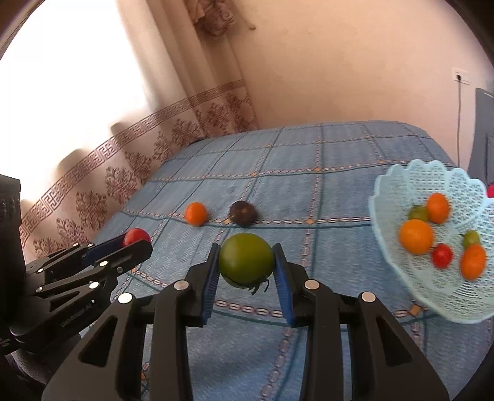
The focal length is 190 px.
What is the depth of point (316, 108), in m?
1.011
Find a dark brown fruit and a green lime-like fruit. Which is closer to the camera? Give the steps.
Dark brown fruit: at (242, 212), depth ≈ 27.0 cm
Green lime-like fruit: at (246, 259), depth ≈ 10.2 cm
Compare the depths: 10.2 < 27.0
Closer: green lime-like fruit
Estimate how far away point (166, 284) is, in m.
0.229
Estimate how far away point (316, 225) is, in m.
0.235
